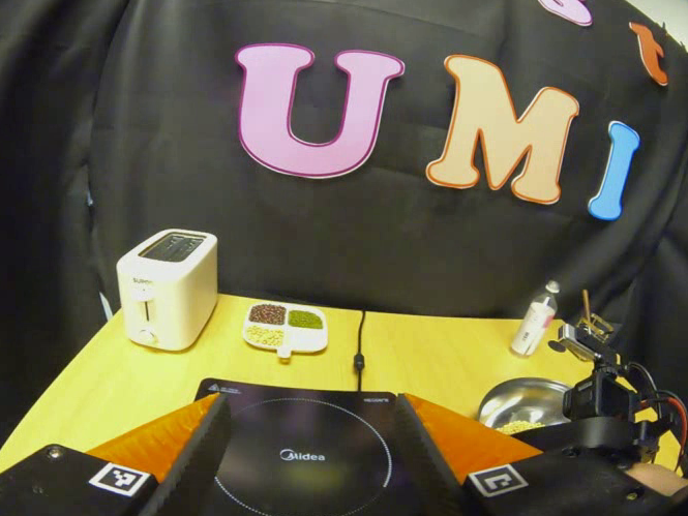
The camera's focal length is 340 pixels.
<question>The point at <126, 352> or the point at <264, 450>, farther from camera?</question>
<answer>point at <126, 352></answer>
<question>I'm trying to figure out if the point at <199, 202> or the point at <594, 294> is closer to the camera. Which?</question>
<answer>point at <199, 202></answer>
<question>Is the point at <447, 472> more remote from the camera than the point at <536, 350>? Yes or no?</question>
<answer>No.</answer>
<question>distance from the point at <371, 315> to the point at <536, 350>? Give it in mm. Leave out the unit.</question>
<answer>398</answer>
<question>what is distance of the point at <371, 315> to the camera
Give it in mm. Leave out the unit.</question>
<answer>698</answer>
